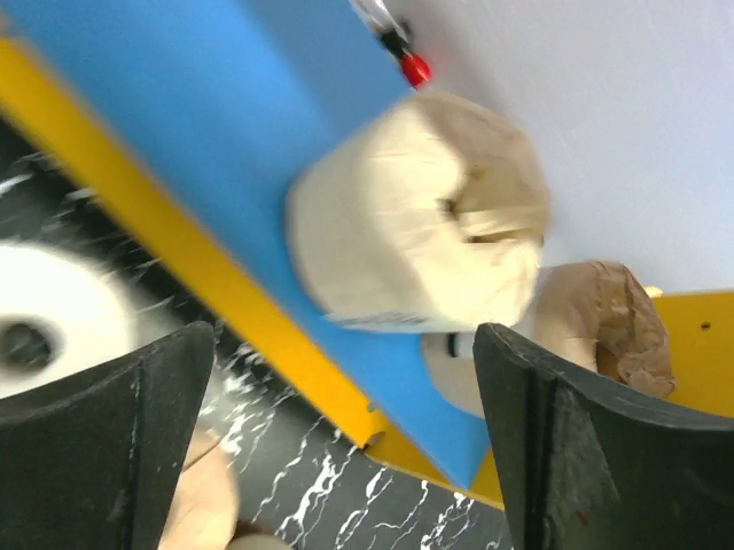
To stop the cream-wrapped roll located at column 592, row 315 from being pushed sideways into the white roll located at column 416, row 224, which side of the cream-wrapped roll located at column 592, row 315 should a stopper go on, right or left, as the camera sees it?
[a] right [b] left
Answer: b
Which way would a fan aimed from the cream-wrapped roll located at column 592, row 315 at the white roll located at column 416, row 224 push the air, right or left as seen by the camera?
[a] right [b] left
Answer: b
